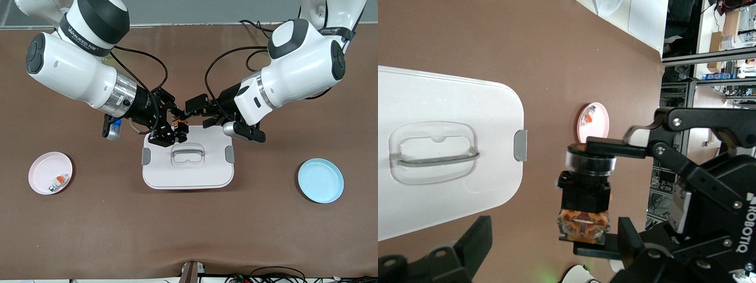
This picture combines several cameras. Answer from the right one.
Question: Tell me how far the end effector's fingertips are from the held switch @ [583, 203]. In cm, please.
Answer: 3.9 centimeters away.

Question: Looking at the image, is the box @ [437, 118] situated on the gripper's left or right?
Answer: The box @ [437, 118]? left.

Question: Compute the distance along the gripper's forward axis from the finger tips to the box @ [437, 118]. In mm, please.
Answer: About 187 millimeters along the axis.

